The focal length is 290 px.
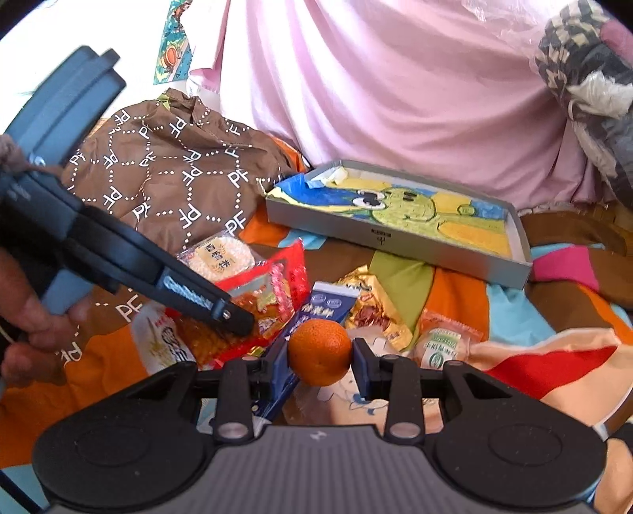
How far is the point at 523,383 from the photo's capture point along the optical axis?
18.7 centimetres

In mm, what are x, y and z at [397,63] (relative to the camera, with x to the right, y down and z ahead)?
(155, -426, 464)

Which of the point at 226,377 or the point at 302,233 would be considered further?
the point at 302,233

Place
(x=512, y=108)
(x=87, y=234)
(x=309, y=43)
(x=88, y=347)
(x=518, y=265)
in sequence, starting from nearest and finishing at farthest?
(x=87, y=234) → (x=88, y=347) → (x=518, y=265) → (x=512, y=108) → (x=309, y=43)

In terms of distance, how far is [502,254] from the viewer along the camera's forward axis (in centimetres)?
34.6

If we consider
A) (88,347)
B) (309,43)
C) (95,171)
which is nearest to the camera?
(88,347)

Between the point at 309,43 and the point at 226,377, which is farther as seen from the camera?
the point at 309,43

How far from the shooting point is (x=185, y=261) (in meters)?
0.314

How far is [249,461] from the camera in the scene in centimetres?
4.7

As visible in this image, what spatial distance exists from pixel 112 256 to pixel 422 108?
0.572 metres

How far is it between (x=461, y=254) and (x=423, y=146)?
0.302 m

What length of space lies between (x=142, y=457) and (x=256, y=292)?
6.81 inches

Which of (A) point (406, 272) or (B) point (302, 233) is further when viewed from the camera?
(B) point (302, 233)

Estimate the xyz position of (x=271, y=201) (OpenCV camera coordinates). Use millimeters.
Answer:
(-64, -99, 380)

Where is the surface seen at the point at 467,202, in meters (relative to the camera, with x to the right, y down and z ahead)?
(0.265, -0.132, 0.471)

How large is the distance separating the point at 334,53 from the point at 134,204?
1.624 feet

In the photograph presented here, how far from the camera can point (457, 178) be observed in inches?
19.12

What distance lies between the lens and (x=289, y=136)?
21.81 inches

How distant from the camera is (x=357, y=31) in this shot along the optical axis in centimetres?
45.1

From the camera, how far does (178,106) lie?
0.469 meters

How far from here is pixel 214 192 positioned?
376mm

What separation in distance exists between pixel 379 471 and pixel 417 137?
0.565 meters

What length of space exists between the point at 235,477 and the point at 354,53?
2.166 ft
